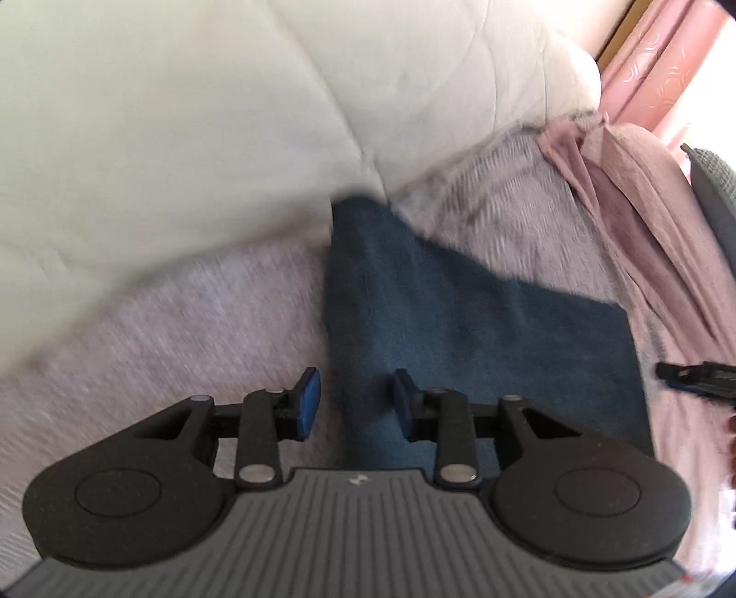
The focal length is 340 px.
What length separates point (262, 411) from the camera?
0.087 meters

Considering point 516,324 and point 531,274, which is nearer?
point 516,324

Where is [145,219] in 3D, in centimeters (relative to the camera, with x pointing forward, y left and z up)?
(14.0, 10.3, 3.6)

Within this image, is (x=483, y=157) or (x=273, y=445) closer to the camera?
(x=273, y=445)

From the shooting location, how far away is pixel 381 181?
0.267 metres

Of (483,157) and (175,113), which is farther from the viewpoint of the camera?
(483,157)

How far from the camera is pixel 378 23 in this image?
0.160 m

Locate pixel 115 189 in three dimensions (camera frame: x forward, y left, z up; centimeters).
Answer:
(11.8, 10.7, 4.6)

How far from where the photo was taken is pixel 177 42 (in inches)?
3.85

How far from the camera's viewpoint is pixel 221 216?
0.177m

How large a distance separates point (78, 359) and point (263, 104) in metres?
0.164

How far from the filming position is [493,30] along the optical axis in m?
0.246

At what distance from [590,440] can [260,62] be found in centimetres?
18.9

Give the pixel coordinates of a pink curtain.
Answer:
(667, 69)

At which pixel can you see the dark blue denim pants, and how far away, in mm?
(460,331), 209 mm

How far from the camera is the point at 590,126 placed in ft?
1.364

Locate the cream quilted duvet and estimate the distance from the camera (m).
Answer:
(184,138), 0.130 m

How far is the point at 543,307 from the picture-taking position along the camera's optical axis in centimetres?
26.1

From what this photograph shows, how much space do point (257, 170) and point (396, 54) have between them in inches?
4.74
